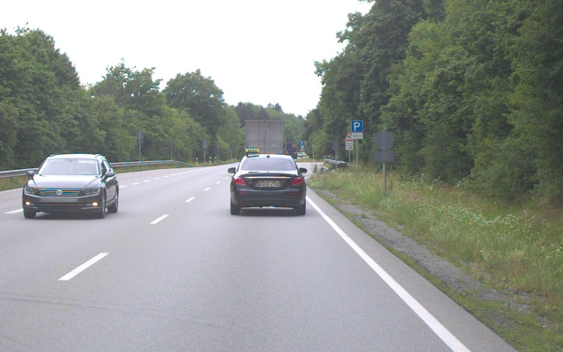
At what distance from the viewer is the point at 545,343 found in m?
10.5

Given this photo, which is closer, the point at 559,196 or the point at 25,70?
the point at 559,196

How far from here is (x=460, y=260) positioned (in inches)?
740

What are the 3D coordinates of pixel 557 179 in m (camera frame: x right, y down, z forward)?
(7.10, 0.09, 33.35)

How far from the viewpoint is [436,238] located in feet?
76.6

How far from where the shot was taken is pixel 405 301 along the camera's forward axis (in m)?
13.2

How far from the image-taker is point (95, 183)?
30.0 meters

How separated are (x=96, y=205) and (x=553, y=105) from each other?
452 inches

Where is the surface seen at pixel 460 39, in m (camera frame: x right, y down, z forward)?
(8.06, -6.08, 58.08)

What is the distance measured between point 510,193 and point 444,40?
856 inches

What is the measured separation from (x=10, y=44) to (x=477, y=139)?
35.4 metres

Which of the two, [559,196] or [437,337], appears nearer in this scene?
[437,337]

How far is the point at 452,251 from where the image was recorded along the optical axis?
66.1 feet

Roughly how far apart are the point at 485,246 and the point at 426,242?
341 centimetres

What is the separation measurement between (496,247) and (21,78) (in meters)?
60.7

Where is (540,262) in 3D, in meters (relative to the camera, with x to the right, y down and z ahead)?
(3.42, 1.13, 17.12)

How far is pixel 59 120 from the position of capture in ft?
256

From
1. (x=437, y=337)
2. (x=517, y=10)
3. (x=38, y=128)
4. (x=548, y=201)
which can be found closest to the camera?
(x=437, y=337)

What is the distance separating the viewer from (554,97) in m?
33.8

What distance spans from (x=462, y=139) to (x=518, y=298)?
43518 mm

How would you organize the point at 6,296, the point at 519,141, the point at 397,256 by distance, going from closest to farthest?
the point at 6,296, the point at 397,256, the point at 519,141

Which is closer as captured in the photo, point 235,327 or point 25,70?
point 235,327

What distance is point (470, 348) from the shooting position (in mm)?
10082
